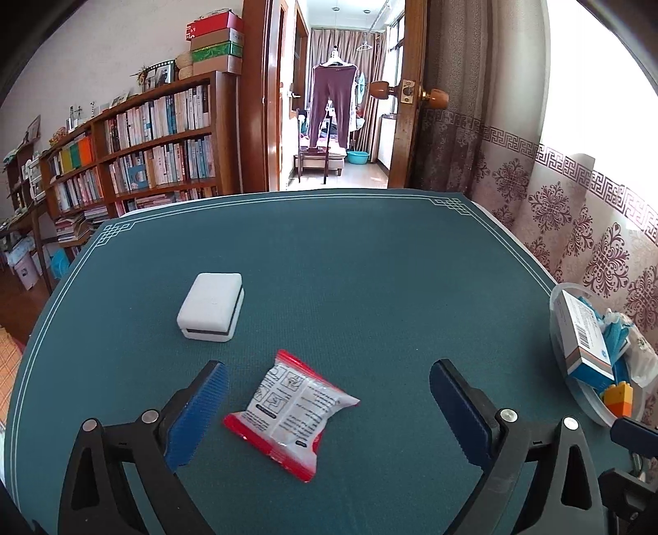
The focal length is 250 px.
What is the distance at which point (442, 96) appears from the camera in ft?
1.34

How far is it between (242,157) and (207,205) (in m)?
0.94

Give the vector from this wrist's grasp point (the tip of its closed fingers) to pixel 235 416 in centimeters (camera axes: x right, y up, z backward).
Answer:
(-5.9, -4.4, -0.5)

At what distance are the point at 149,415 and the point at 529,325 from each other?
1.098 feet

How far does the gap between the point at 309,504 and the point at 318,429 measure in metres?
0.05

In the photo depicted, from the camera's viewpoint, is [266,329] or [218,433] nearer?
[218,433]

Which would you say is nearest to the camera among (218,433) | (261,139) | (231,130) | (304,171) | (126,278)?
(218,433)

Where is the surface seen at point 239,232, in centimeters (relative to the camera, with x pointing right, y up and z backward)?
(-12.3, 7.7, -32.0)

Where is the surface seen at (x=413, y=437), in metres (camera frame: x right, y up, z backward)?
(0.057, -0.103, -0.149)

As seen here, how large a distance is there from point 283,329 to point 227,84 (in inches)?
46.04

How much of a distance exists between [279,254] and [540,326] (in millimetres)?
329

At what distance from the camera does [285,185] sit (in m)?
2.52

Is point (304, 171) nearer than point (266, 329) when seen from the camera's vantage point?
No

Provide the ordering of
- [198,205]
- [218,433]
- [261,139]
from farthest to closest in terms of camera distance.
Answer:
1. [261,139]
2. [198,205]
3. [218,433]

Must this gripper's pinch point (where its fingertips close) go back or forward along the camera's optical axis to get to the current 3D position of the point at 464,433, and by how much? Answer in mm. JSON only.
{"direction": "back", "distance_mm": 59}

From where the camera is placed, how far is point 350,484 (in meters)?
0.12

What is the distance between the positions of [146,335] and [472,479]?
298 mm

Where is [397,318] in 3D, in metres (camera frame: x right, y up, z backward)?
(0.061, -0.027, -0.229)

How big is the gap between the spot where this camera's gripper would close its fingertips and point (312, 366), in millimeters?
65

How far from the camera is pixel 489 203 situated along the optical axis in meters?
0.64

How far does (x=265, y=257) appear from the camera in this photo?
28.3 cm

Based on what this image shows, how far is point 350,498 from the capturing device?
117 mm

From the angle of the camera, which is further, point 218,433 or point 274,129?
point 274,129

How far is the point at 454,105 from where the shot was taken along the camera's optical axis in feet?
1.92

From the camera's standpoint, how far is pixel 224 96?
31.27 inches

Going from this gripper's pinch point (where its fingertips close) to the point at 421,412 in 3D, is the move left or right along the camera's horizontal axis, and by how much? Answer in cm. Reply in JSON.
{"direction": "right", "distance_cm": 6.7}

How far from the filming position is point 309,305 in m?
0.23
